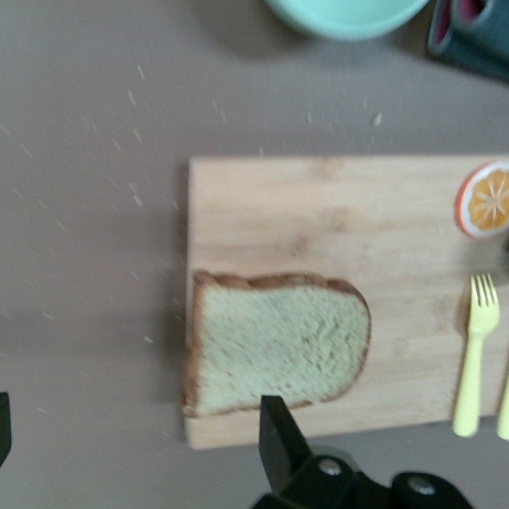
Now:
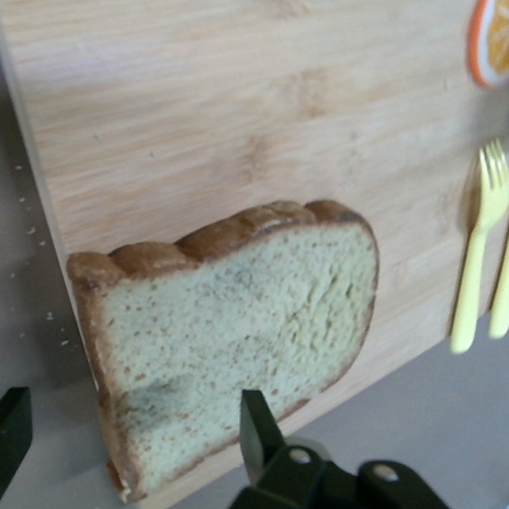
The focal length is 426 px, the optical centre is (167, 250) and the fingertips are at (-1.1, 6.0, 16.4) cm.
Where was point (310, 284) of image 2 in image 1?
[319, 323]
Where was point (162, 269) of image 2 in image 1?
[235, 286]
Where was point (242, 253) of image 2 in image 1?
[279, 291]
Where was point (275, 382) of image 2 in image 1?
[289, 378]
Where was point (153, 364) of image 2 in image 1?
[219, 334]
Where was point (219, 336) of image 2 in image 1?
[258, 333]
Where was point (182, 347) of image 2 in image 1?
[237, 331]
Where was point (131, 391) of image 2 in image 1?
[205, 345]
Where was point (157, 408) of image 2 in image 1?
[216, 362]
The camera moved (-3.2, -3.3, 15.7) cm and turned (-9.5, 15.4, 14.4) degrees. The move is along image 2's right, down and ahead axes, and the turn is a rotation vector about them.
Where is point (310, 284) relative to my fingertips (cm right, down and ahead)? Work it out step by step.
Match in image 1: (319, 323)
Lens distortion: small
Without the rotation = (319, 323) rotated by (9.5, -15.4, -14.4) degrees = (202, 226)
Shift in x = 202 - 310 = -108 px
Pixels from centre = 202 - 167 = 35 px
Depth = (focal length * move right - pixels from centre * move ahead) / shift = (426 * (-3.2) - 35 * 15.7) / (-108) = (-1363.2 - 549.5) / (-108) = -1912.7 / (-108) = 17.7 cm
Right of the camera = (x - centre x) * depth / focal length = (310 - 167) * 17.7 / 426 = 5.9 cm
Down from the camera = (y - centre y) * depth / focal length = (284 - 250) * 17.7 / 426 = 1.4 cm
From the fingertips = (right, down, depth) - fingertips = (5.9, 1.4, 17.7) - (-1.1, 6.0, 16.4) = (7.0, -4.6, 1.3) cm
Is that point where the fingertips would close? no
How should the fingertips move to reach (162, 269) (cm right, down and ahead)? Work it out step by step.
Match in image 1: (235, 286)
Lens distortion: small
Without the rotation = (235, 286) rotated by (9.5, -15.4, -14.4) degrees = (119, 212)
Shift in y = 212 - 269 = -57 px
Pixels from centre = 212 - 250 = -38 px
Depth = (focal length * move down - pixels from centre * move ahead) / shift = (426 * (-3.3) - (-38) * 15.7) / (-57) = (-1405.8 - (-596.6)) / (-57) = -809.2 / (-57) = 14.2 cm
Right of the camera = (x - centre x) * depth / focal length = (162 - 167) * 14.2 / 426 = -0.2 cm
Down from the camera = (y - centre y) * depth / focal length = (269 - 250) * 14.2 / 426 = 0.6 cm
From the fingertips = (right, down, depth) - fingertips = (-0.2, 0.6, 14.2) - (-1.1, 6.0, 16.4) = (0.9, -5.4, -2.2) cm
Is that point where the fingertips would close? no
